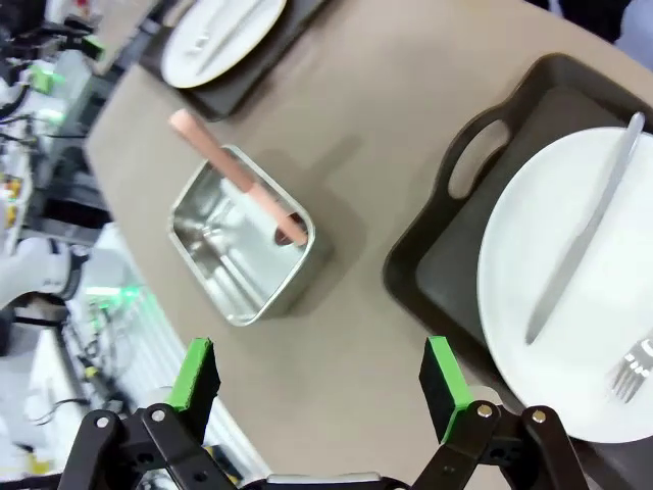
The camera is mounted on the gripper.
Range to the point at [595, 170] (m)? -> 0.246 m
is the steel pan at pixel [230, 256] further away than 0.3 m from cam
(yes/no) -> yes
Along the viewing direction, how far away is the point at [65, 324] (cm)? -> 91.9 cm
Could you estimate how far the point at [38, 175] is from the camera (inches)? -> 54.0 in
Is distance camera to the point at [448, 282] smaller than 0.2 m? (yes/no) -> no
